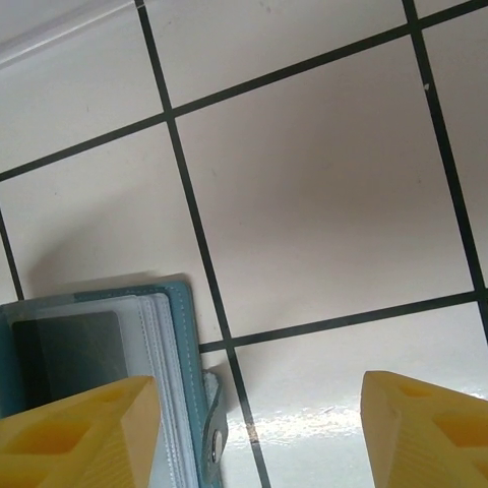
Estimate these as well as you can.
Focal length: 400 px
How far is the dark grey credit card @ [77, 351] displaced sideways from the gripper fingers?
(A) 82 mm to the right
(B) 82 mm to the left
(B)

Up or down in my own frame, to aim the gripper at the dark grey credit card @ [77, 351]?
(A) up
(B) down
(B)

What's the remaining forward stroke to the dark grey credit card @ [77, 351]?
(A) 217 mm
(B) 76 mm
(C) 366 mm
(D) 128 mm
(B)

